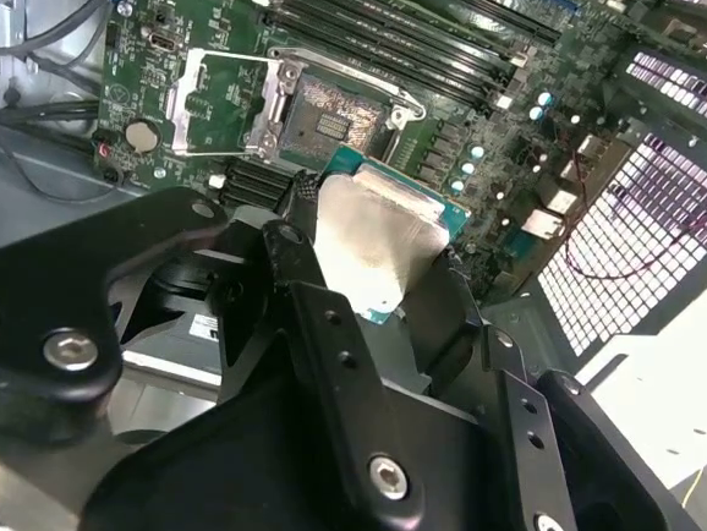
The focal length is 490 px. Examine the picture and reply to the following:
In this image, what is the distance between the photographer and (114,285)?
75 mm

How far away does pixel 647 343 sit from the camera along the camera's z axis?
0.749 feet

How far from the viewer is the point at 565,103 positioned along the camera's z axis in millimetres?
302

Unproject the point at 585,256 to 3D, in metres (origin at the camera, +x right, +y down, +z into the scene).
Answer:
(0.139, -0.005, 0.294)

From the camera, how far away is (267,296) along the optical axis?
0.100 meters

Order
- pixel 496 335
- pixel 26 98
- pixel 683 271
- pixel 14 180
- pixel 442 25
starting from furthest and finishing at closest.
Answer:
pixel 26 98 → pixel 14 180 → pixel 442 25 → pixel 683 271 → pixel 496 335

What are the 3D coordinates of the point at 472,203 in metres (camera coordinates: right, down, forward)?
(0.083, -0.043, 0.343)

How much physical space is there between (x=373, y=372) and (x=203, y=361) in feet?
0.589

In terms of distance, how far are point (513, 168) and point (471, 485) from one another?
0.285 m

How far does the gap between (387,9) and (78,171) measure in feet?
0.745

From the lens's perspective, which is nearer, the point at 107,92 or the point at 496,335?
the point at 496,335

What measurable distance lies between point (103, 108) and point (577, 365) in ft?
1.060

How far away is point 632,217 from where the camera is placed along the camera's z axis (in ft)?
0.874

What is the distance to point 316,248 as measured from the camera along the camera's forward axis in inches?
5.86

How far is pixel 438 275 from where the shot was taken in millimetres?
146

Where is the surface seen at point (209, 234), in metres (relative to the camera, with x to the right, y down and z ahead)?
(-0.029, -0.006, 0.098)

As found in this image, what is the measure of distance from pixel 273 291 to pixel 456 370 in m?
0.052

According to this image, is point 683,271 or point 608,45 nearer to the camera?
point 683,271

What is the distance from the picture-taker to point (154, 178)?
0.331m

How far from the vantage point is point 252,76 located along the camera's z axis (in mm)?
292

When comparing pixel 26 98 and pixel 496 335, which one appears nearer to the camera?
pixel 496 335

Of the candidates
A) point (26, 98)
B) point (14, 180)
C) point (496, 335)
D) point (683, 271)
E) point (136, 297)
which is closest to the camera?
point (136, 297)

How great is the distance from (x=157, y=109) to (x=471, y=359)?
27.1 centimetres
